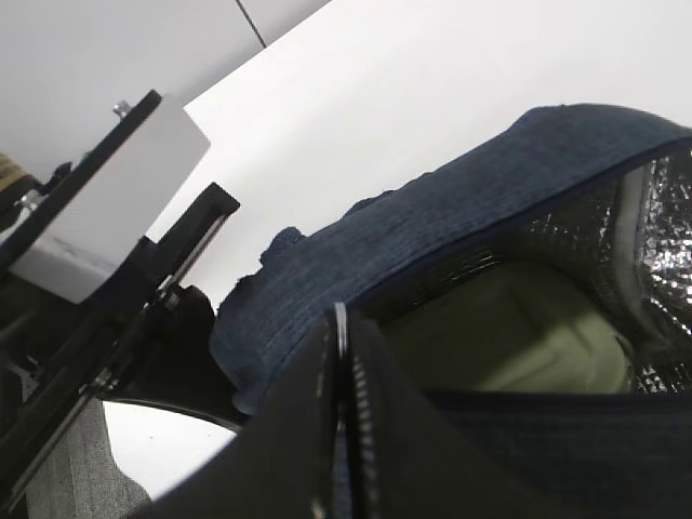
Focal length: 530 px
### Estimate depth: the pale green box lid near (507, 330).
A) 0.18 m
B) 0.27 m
B

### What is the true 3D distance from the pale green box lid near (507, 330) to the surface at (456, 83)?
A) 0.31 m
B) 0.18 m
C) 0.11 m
A

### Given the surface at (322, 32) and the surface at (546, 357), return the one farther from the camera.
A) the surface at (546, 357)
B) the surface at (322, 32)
B

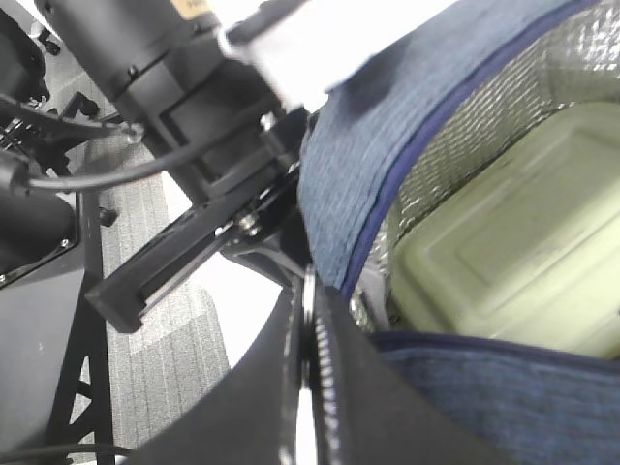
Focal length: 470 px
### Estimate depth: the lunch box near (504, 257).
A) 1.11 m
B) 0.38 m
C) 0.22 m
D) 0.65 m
C

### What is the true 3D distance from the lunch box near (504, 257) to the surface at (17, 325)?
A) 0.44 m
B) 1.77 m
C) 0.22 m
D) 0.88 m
A

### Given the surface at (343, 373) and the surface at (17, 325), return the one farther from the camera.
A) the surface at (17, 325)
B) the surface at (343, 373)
A

